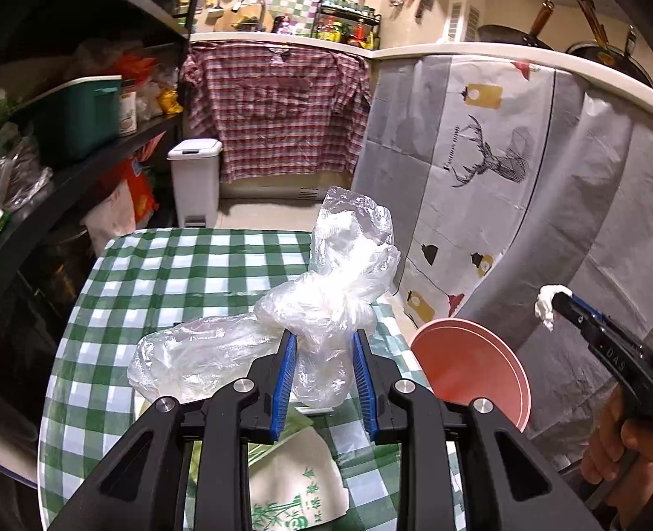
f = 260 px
Operator: What's the distance to point (x=386, y=235) from the camera position?
Robot: approx. 6.3 in
Operator: Along the camera's viewing axis, how much farther is point (x=456, y=154) than point (x=423, y=411)?
Robot: approx. 19.1 in
Operator: Which object lies further away from the lens, the green-checked bench at (x=154, y=282) or point (x=327, y=284)?
Robot: the green-checked bench at (x=154, y=282)
Operator: I need to know which of point (x=163, y=109) and point (x=425, y=334) is farther from the camera.
Robot: point (x=163, y=109)
Operator: What's the range from the camera to point (x=363, y=134)?
Robot: approx. 42.3 in
